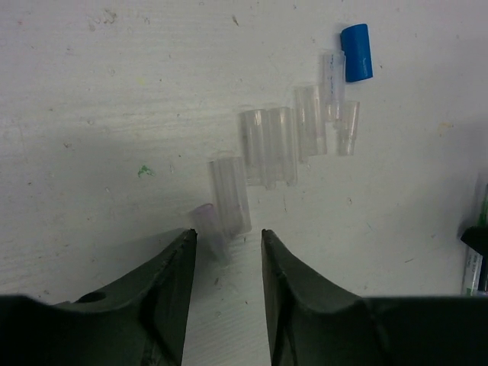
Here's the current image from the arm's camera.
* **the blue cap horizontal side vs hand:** right
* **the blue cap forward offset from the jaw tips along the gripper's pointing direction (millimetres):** 99
